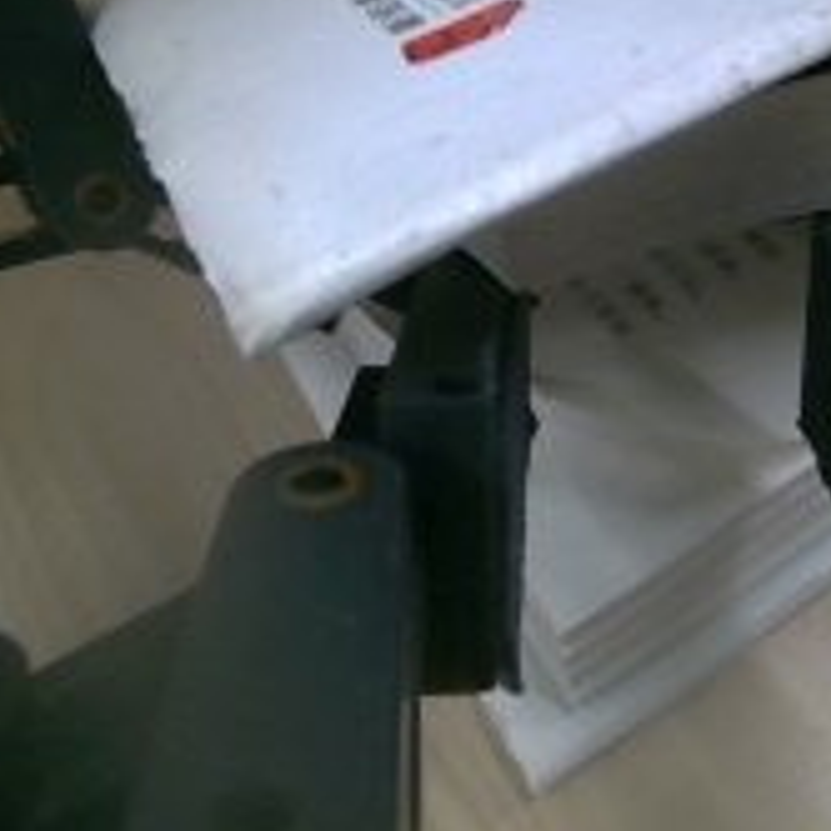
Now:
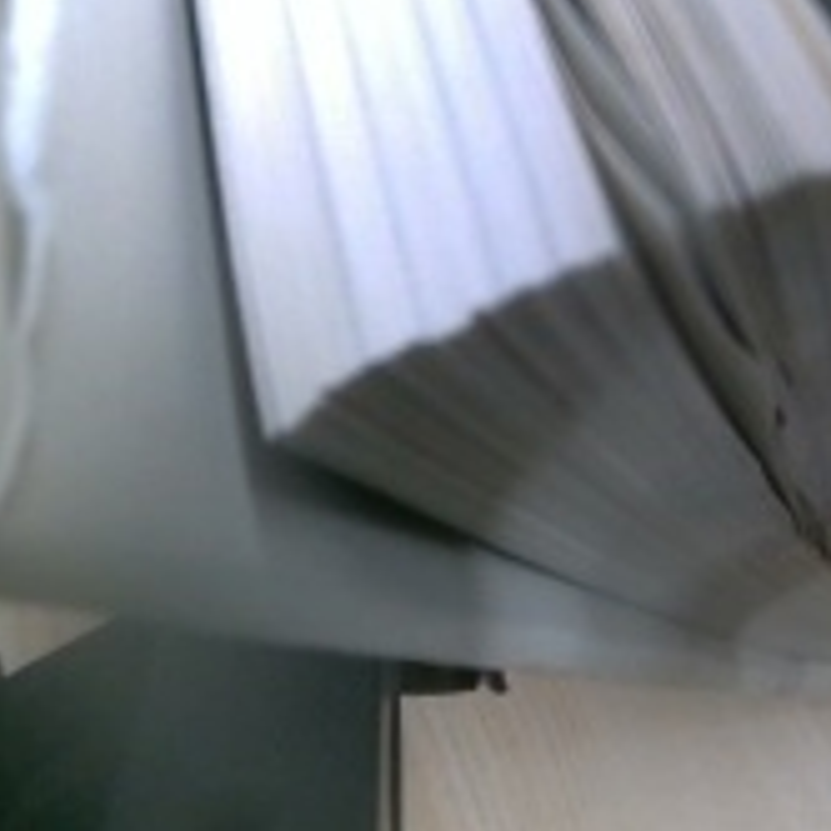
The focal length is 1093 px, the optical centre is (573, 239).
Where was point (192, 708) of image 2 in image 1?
on the gripper
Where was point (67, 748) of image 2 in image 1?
on the gripper
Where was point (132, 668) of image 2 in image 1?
on the gripper
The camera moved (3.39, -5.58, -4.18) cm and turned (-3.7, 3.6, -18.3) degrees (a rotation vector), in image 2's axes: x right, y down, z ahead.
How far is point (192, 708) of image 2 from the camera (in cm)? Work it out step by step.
Same point in image 1: it moves with the camera, so can't triangulate
Depth: about 5.6 cm
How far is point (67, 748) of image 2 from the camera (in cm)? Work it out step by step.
Same point in image 1: it moves with the camera, so can't triangulate
Depth: about 5.6 cm
